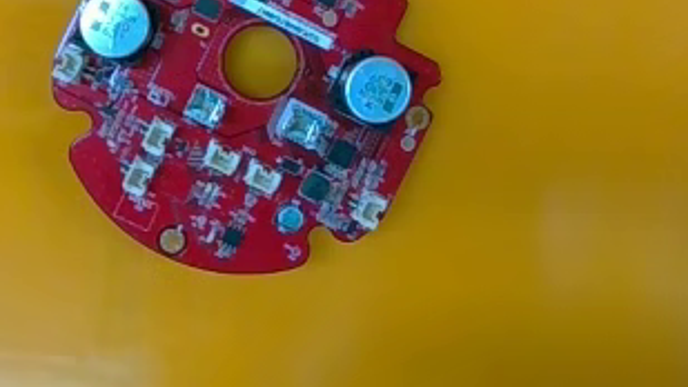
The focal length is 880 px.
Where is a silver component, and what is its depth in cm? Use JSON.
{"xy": [107, 21], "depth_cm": 19.7}
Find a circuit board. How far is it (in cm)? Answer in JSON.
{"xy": [168, 139], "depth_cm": 21.3}
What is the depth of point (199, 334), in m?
0.24
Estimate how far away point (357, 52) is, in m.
0.22
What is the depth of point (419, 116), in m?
0.22
